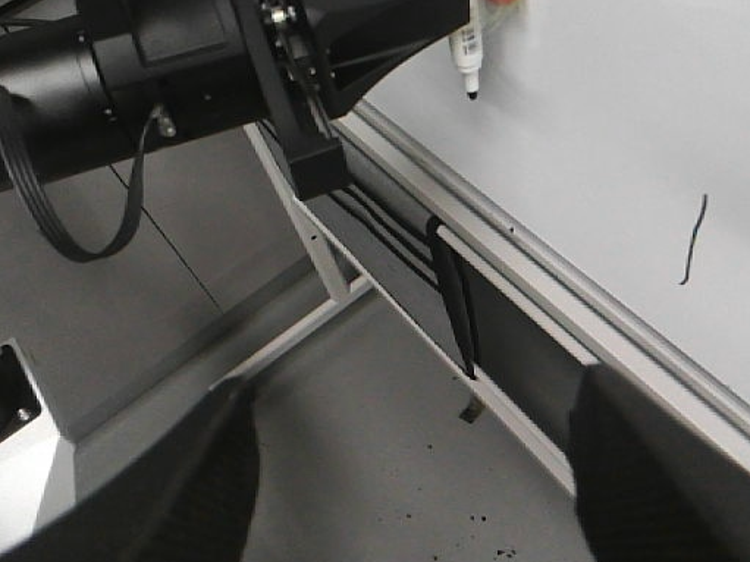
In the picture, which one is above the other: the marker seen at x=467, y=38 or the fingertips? The marker seen at x=467, y=38
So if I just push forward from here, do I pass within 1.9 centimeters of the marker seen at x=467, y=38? Nope
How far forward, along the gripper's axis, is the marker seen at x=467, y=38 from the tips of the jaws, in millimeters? 217 millimeters
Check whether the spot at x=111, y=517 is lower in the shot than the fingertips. Yep
